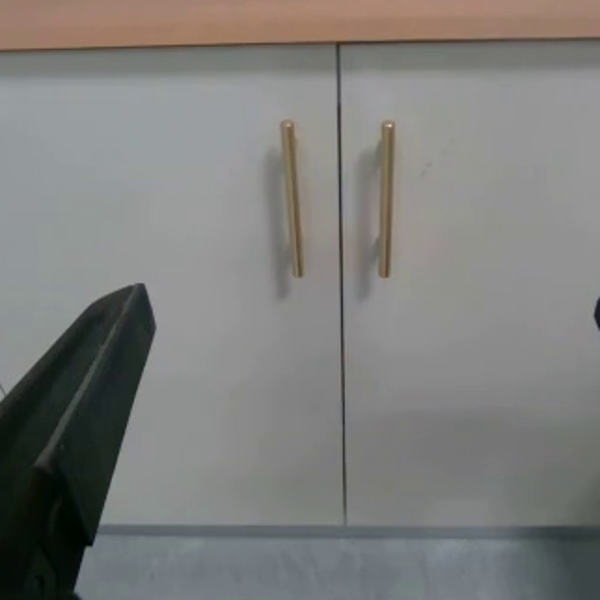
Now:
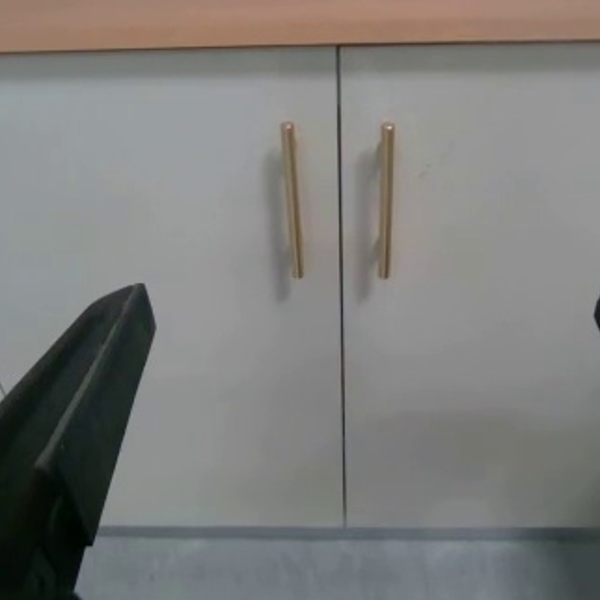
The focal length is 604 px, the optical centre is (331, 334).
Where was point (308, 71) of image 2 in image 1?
[308, 69]
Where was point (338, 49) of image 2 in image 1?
[338, 47]
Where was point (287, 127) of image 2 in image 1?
[287, 126]
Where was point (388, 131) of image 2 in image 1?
[389, 129]
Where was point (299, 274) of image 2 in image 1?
[299, 273]
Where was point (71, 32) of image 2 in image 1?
[70, 30]
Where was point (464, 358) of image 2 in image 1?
[465, 357]
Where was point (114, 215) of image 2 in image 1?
[113, 213]
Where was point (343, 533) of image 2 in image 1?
[343, 532]
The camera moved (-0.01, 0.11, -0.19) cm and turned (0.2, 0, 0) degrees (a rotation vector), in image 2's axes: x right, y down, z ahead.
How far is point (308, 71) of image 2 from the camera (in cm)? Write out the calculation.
In image 1: (308, 69)
Lens distortion: small
With the camera's turn undone = (308, 69) rotated by (-0.2, 0, 0) degrees = (308, 72)
Parallax in y = 72 - 71 = 1 px, too small to triangulate
Depth by eye: about 45.9 cm
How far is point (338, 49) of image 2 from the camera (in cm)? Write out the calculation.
In image 1: (338, 47)
Lens distortion: small
With the camera's turn undone = (338, 47) rotated by (-0.2, 0, 0) degrees = (338, 50)
Parallax in y = 50 - 49 = 1 px, too small to triangulate
Depth by eye: about 45.0 cm
